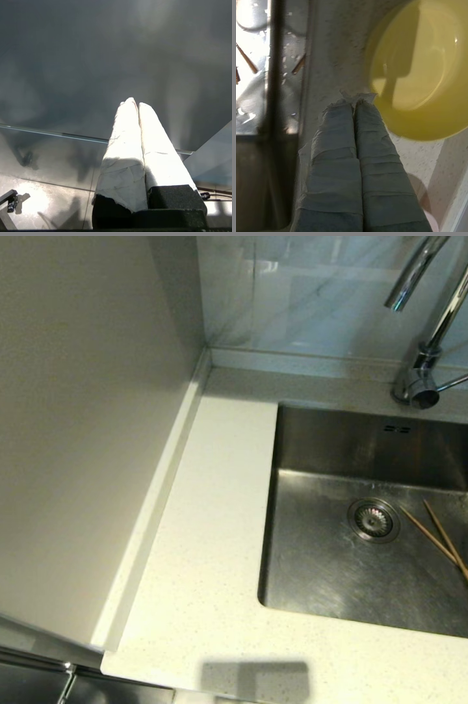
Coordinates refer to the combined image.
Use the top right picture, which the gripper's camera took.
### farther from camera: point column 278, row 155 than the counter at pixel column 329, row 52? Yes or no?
Yes

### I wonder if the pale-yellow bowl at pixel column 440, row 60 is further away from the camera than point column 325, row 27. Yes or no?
Yes

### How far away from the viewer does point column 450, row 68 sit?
245 mm

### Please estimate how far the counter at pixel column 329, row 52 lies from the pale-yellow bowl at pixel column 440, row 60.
103 mm

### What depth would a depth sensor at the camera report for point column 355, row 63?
227 mm

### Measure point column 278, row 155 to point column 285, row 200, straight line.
90 mm

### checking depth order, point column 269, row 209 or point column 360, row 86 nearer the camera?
Point column 360, row 86

